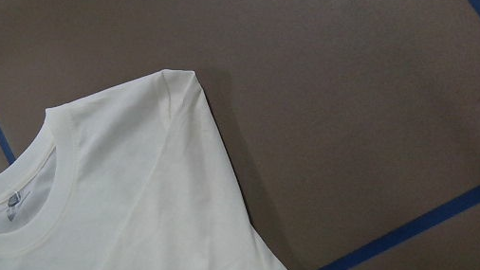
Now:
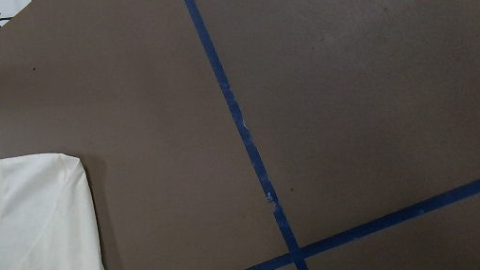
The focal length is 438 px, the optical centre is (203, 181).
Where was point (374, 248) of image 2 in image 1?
out of view
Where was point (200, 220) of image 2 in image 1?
[404, 120]
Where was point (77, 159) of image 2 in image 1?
[190, 73]
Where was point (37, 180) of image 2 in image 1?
[127, 120]
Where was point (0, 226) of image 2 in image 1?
[77, 195]
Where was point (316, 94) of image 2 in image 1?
out of view
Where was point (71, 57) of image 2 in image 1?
out of view
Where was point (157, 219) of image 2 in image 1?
[329, 134]
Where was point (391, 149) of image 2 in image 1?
out of view
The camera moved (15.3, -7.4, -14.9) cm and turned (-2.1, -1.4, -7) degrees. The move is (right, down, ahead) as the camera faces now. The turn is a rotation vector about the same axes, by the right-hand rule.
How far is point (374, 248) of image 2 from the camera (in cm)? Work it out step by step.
Match in image 1: out of view, so can't triangulate
Depth: about 37.8 cm
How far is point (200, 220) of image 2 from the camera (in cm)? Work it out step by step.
Match in image 1: (404, 120)
Lens distortion: small
Without the rotation = (404, 120) rotated by (2.1, 1.4, 7) degrees = (425, 129)
Parallax in x = 425 - 200 = 225 px
Pixels from centre = 425 - 203 = 222 px
Depth = (focal length * move right - pixels from centre * move ahead) / parallax = (438 * 15.3 - 222 * (-14.9)) / 225 = (6701.4 - (-3307.8)) / 225 = 10009.2 / 225 = 44.5 cm
